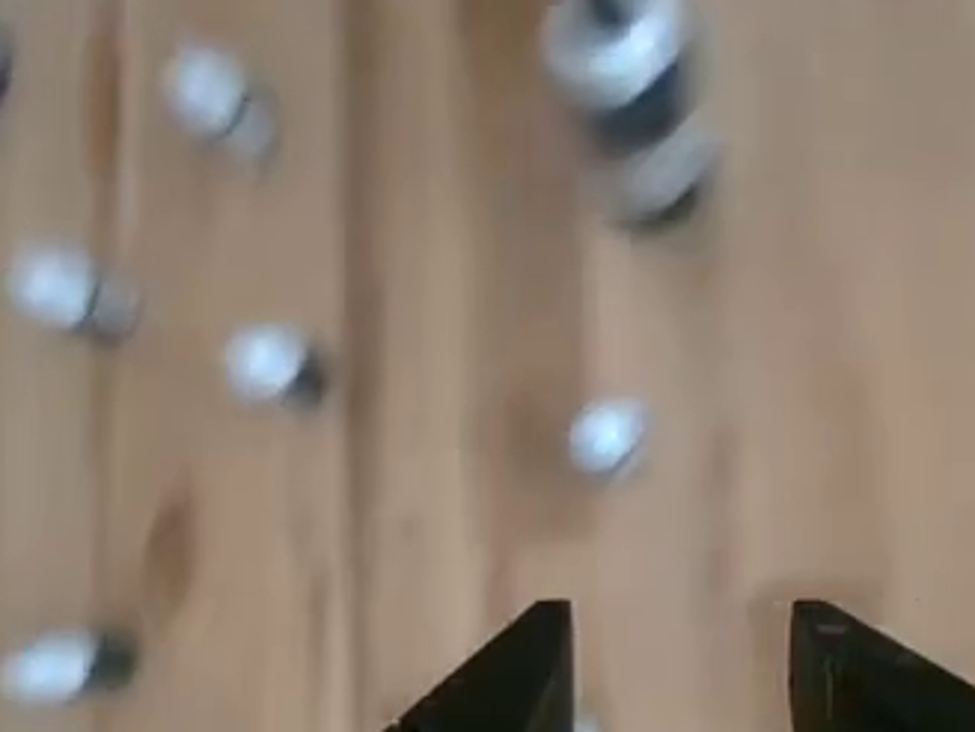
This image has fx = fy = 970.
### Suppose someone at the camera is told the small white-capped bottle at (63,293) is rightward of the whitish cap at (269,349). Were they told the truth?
no

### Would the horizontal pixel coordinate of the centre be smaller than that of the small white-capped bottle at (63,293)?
no

